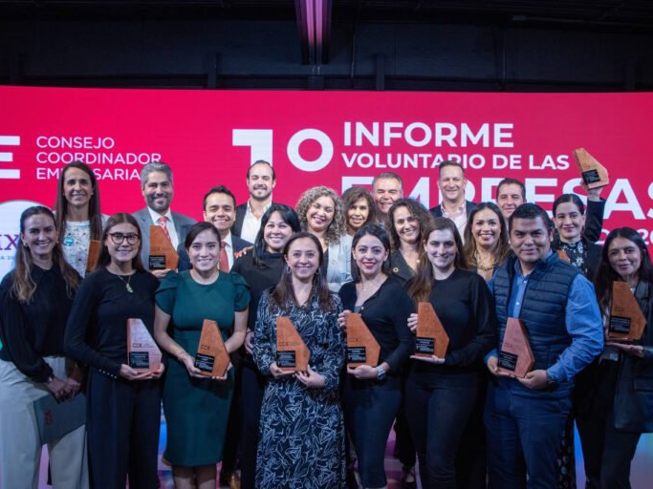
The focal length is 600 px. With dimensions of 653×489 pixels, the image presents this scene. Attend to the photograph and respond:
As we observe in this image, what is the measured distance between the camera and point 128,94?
558 centimetres

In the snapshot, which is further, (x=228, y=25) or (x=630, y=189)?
(x=228, y=25)

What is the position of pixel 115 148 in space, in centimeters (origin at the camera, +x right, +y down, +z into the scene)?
(-196, -89, 561)

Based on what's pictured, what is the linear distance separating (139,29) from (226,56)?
3.47ft

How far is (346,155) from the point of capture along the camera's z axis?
569 centimetres

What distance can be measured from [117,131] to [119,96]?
1.04 feet

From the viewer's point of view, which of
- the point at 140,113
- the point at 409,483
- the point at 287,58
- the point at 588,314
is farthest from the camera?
the point at 287,58

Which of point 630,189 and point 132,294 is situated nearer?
point 132,294

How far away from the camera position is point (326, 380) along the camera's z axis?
270cm

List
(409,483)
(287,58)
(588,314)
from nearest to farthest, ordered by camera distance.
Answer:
(588,314) → (409,483) → (287,58)

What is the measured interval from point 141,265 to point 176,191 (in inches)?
115

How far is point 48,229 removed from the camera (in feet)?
9.14

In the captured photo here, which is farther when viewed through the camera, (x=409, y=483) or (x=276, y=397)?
(x=409, y=483)

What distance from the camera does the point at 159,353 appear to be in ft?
8.71

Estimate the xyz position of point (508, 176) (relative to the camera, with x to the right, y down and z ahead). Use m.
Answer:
(1.70, -0.64, 5.62)

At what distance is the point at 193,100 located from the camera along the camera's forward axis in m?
5.62

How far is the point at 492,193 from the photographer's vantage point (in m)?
5.68

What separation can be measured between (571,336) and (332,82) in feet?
16.8

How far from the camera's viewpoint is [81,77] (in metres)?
7.01

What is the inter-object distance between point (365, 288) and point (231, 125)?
10.5 ft

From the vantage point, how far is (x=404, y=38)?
7.02 m

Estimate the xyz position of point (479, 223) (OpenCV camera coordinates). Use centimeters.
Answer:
(86, -12, 337)

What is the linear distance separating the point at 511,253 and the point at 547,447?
44.7 inches
